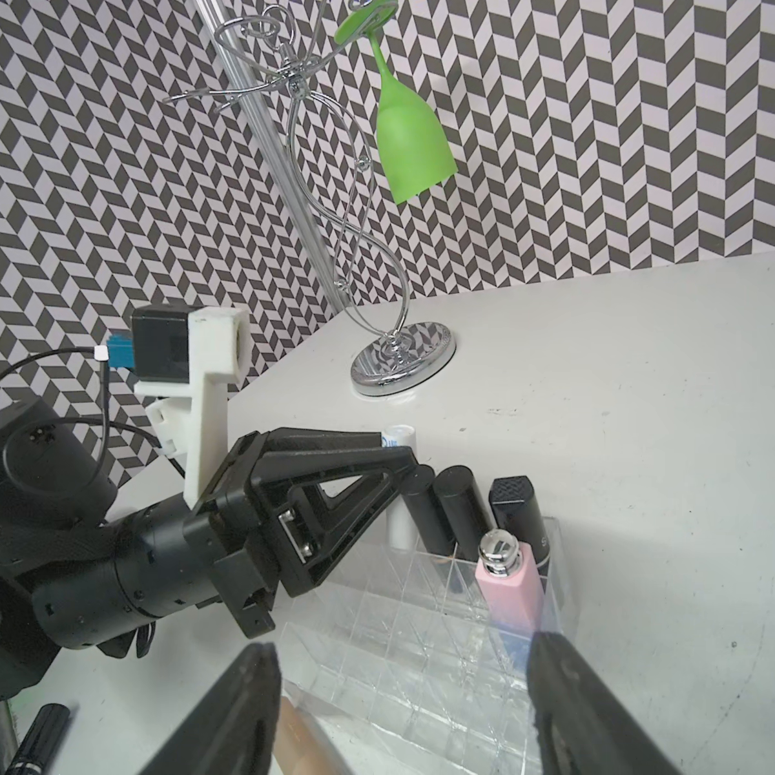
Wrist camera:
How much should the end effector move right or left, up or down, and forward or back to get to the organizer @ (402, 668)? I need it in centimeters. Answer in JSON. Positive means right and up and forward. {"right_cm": 1.2, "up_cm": -15.1, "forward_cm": 9.8}
